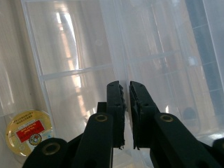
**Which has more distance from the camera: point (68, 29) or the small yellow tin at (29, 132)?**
point (68, 29)

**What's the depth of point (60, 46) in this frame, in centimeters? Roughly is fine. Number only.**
28

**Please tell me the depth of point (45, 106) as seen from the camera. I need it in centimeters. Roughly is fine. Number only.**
26

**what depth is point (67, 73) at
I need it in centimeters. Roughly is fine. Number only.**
28

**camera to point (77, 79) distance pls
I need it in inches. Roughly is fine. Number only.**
11

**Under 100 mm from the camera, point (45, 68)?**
No

